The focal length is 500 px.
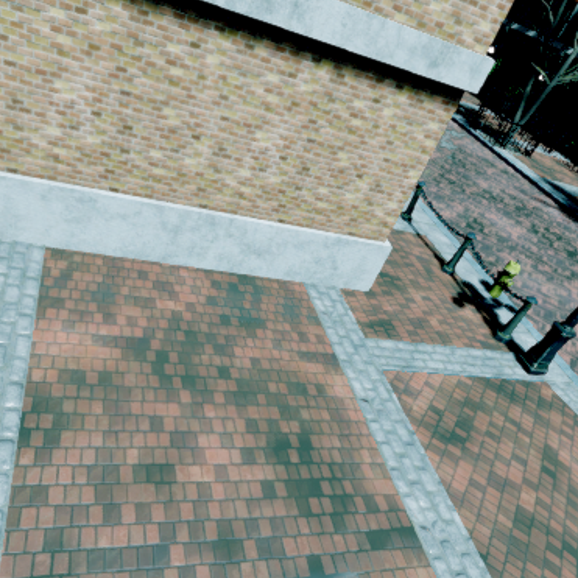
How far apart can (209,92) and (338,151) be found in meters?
1.85

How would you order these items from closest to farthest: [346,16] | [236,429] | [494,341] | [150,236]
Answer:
[236,429] < [346,16] < [150,236] < [494,341]

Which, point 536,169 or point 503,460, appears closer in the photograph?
point 503,460

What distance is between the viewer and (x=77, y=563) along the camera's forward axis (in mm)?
3454

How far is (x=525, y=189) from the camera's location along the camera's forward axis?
1856cm

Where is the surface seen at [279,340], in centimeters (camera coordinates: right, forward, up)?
(-14, 660, -72)

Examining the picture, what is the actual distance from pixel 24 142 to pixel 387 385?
17.3 ft

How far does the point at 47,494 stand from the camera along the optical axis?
382 cm

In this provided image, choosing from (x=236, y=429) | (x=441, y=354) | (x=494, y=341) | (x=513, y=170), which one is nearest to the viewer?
(x=236, y=429)

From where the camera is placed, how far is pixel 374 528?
4647 millimetres

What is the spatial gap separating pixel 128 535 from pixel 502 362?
6442 mm

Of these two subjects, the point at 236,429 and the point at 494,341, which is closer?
the point at 236,429

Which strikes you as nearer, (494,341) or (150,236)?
(150,236)

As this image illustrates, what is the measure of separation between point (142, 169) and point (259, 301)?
7.56 feet

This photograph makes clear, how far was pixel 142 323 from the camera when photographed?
5.93 m

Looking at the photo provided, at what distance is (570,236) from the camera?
15.8 m

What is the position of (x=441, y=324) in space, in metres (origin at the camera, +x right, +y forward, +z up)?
(2.51, 8.44, -0.66)

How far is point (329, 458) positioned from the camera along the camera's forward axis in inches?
204

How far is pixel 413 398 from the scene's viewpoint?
21.5ft

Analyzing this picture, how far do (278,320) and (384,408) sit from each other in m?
1.89

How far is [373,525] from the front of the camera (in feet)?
15.3

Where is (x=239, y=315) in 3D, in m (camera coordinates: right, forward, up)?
(-0.69, 6.73, -0.40)

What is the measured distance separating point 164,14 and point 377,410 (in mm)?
4936
